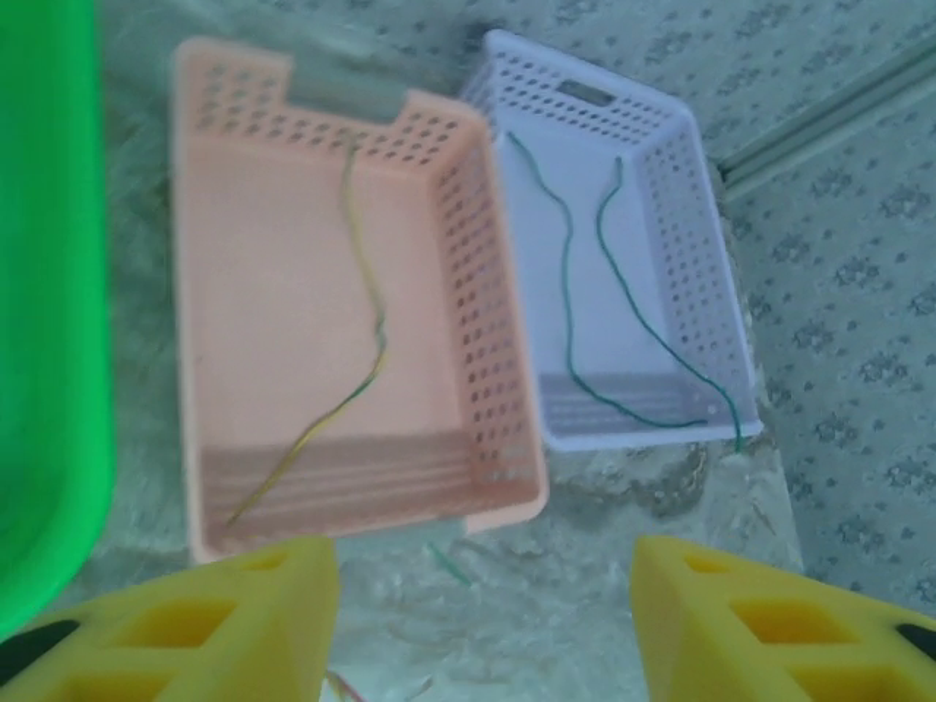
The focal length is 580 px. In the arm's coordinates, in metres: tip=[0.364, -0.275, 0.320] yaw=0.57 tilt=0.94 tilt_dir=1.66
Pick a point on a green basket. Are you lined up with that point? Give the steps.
Green basket: pixel (56, 423)
Going straight down, the gripper lands at: (212, 560)
Error right in the picture ~ -0.083 m
Error up in the picture ~ 0.058 m
Picture right, in the arm's axes = (cos(yaw), sin(yaw)) = (cos(0.57), sin(0.57)) = (0.842, 0.540)
Picture up, in the arm's axes = (-sin(yaw), cos(yaw)) = (-0.540, 0.842)
Move = error right * picture right + error up * picture up = -0.083 * (0.842, 0.540) + 0.058 * (-0.540, 0.842) = (-0.101, 0.004) m
Goal = tip + move = (0.364, -0.275) + (-0.101, 0.004) = (0.263, -0.271) m
Distance to move = sqrt((-0.101)**2 + 0.004**2) = 0.101 m
Lined up (within 0.02 m)? 0.101 >= 0.02, so no
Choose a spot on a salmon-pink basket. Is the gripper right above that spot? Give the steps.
Salmon-pink basket: pixel (436, 442)
Going straight down, the gripper lands at: (212, 560)
Error right in the picture ~ 0.143 m
Error up in the picture ~ 0.083 m
Picture right, in the arm's axes = (cos(yaw), sin(yaw)) = (cos(0.57), sin(0.57)) = (0.842, 0.540)
Picture up, in the arm's axes = (-sin(yaw), cos(yaw)) = (-0.540, 0.842)
Move = error right * picture right + error up * picture up = 0.143 * (0.842, 0.540) + 0.083 * (-0.540, 0.842) = (0.076, 0.147) m
Goal = tip + move = (0.364, -0.275) + (0.076, 0.147) = (0.440, -0.128) m
Distance to move = sqrt(0.076**2 + 0.147**2) = 0.165 m
Lined up (within 0.02 m)? 0.165 >= 0.02, so no
